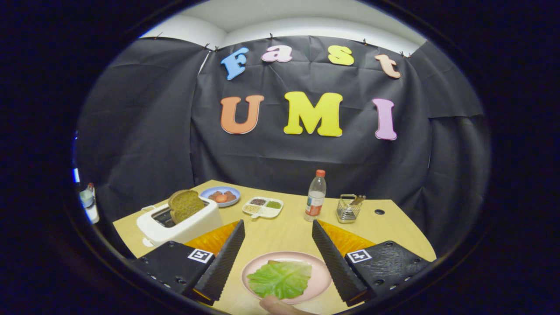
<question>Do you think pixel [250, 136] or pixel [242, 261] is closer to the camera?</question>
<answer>pixel [242, 261]</answer>
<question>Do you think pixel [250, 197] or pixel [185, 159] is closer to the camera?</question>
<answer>pixel [250, 197]</answer>
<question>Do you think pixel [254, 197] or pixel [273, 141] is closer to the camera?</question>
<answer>pixel [254, 197]</answer>
